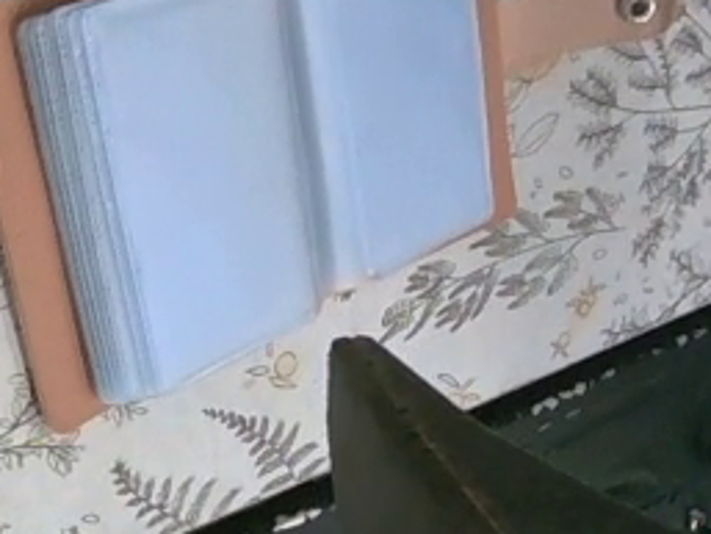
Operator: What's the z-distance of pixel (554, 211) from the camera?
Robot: 39.3cm
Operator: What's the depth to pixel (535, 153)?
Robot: 37.9cm
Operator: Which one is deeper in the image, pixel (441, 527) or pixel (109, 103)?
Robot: Pixel (109, 103)
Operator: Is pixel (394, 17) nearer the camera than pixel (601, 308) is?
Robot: Yes
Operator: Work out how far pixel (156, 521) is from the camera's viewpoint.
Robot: 31.4cm
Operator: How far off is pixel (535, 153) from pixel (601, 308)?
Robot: 7.1cm
